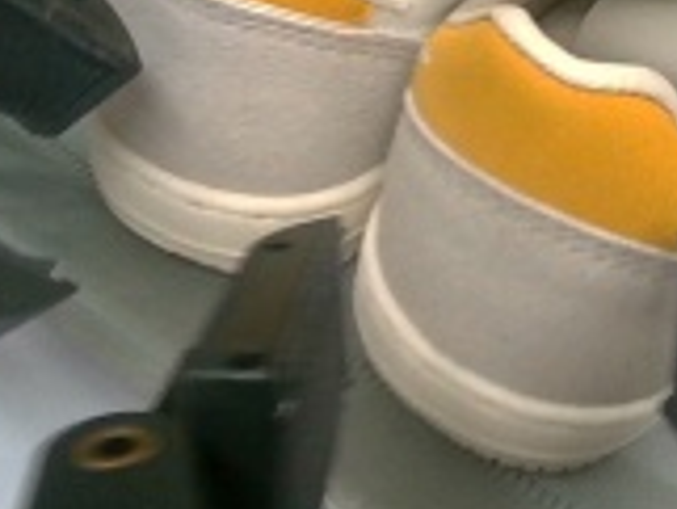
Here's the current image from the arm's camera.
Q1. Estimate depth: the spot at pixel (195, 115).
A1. 14.0 centimetres

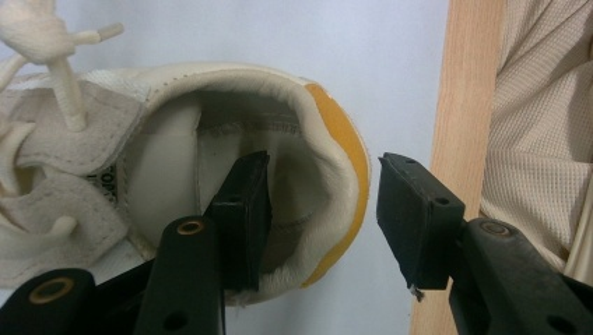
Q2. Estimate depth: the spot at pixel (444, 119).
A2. 16.0 centimetres

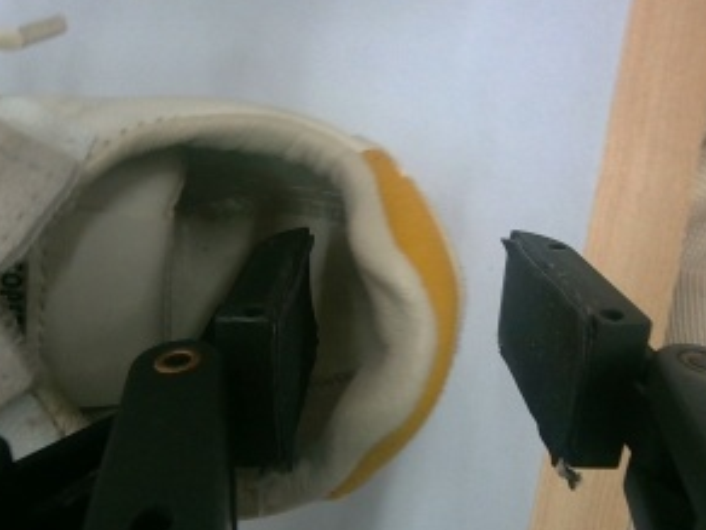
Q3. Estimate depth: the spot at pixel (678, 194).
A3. 16.2 centimetres

